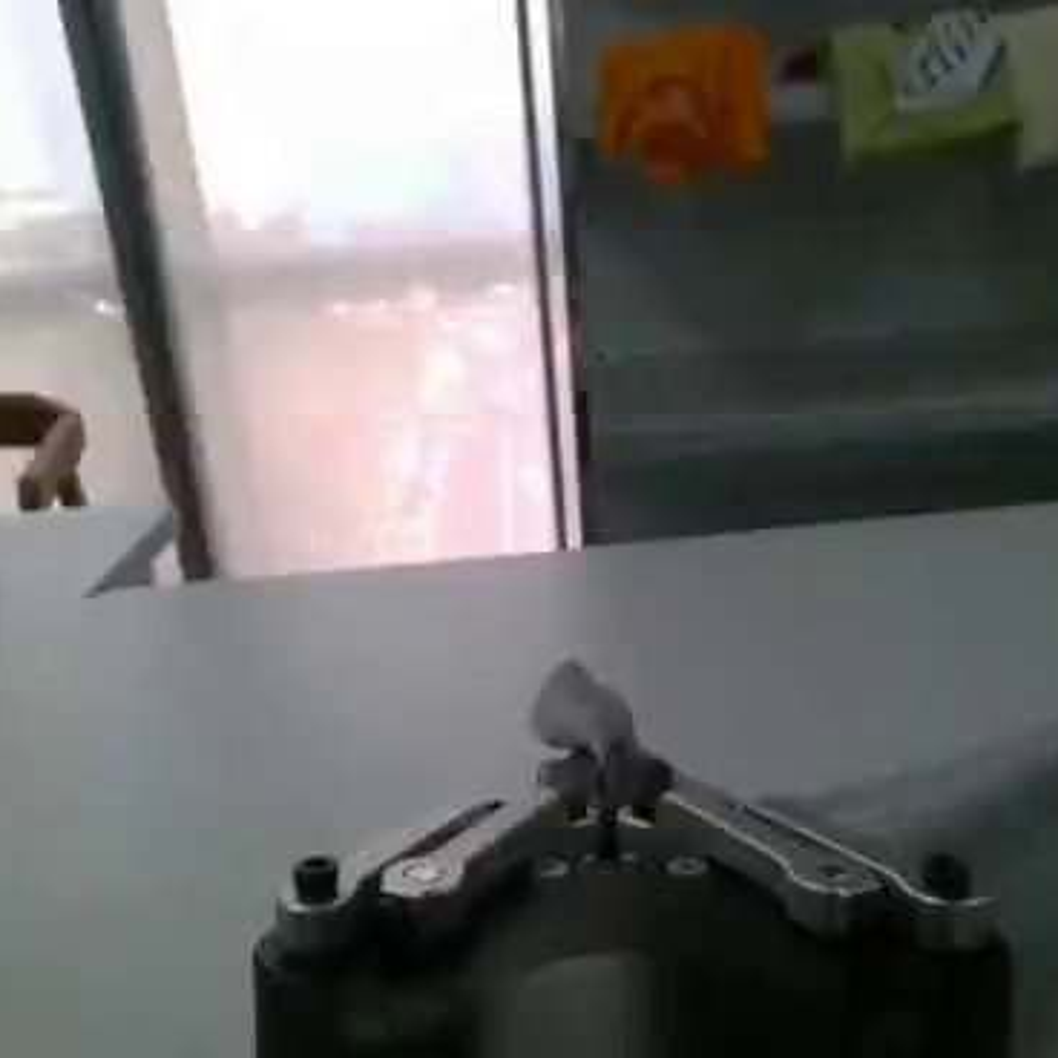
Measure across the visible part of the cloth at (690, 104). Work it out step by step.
Actual span ≈ 17.8 cm
Opposite edges: (599, 104), (766, 104)
Span in pixels = 766 - 599 = 167 px
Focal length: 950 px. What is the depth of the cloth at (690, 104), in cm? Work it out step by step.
Depth = focal length × actual span / span in pixels = 950 × 17.8 / 167 = 101.3 cm
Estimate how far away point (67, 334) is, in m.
1.670
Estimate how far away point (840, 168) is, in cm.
139.1
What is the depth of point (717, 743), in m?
0.392
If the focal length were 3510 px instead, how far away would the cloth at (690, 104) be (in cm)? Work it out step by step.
Depth = focal length × actual span / span in pixels = 3510 × 17.8 / 167 = 374.1 cm
